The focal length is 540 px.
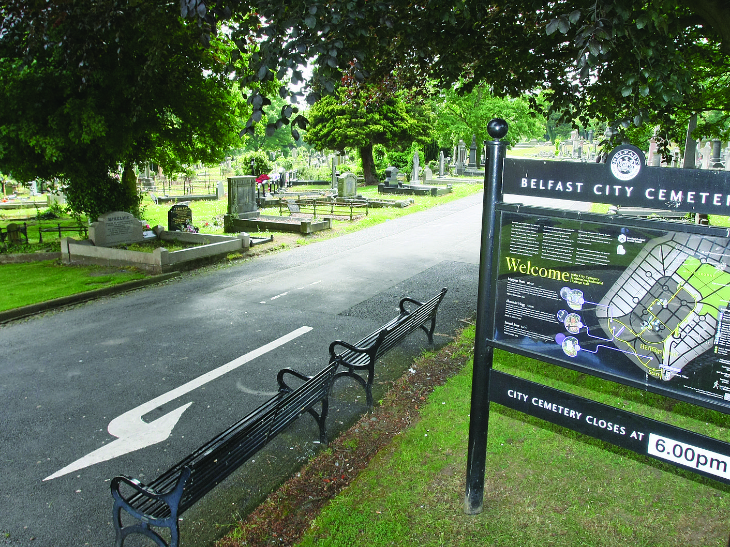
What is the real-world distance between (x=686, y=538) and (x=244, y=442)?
321cm

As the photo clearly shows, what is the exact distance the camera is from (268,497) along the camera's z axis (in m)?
4.44

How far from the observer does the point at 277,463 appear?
4939mm

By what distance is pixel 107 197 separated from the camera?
54.0ft

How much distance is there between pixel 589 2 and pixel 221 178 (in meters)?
44.3

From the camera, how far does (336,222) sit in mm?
20971

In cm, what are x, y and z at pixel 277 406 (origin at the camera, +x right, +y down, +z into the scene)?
(-72, 112, 465)

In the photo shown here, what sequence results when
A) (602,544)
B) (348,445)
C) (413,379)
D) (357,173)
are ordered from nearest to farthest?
(602,544), (348,445), (413,379), (357,173)

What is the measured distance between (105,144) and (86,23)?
564 centimetres

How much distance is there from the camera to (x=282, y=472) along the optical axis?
479cm

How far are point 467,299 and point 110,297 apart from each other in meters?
7.06

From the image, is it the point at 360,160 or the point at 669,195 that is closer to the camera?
the point at 669,195

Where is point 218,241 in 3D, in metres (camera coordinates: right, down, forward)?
(-3.95, -0.87, 15.15)

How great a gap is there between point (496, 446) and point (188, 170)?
1888 cm

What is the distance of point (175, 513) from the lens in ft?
11.8

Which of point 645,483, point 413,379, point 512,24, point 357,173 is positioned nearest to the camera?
point 645,483

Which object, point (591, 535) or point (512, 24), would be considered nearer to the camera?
point (591, 535)

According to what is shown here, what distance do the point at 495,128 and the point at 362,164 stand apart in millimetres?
37464

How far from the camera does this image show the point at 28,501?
4.63 metres

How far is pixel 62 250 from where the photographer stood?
1447cm

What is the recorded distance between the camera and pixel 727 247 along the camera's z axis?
2578mm

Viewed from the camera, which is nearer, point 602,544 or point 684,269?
point 684,269

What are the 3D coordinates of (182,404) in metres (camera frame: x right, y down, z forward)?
(-2.01, 1.46, 6.24)
